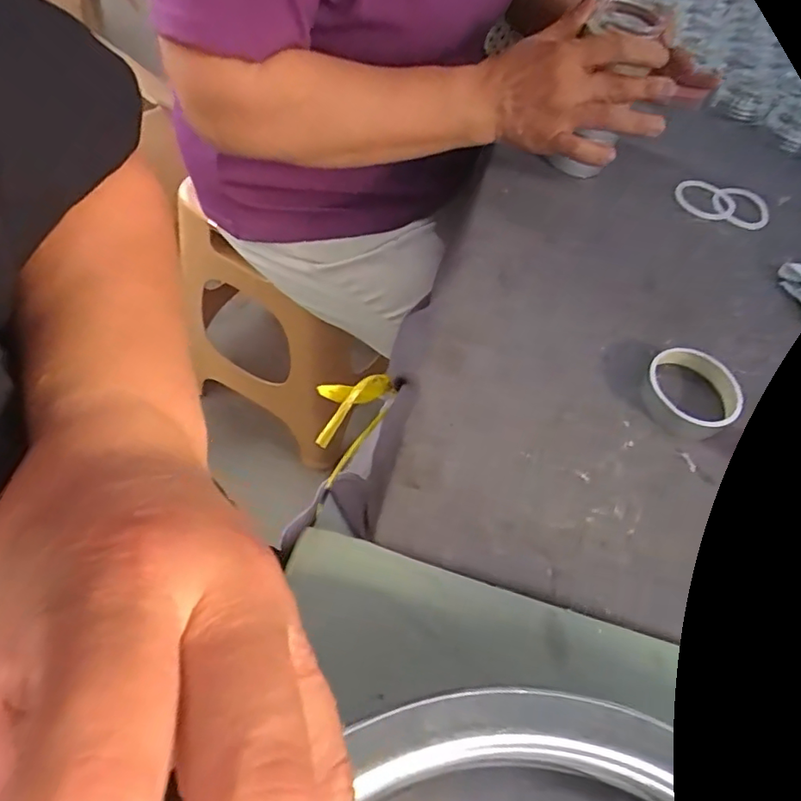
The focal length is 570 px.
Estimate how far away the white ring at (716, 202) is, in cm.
53.0
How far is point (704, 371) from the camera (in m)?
0.385
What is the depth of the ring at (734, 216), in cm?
52.8
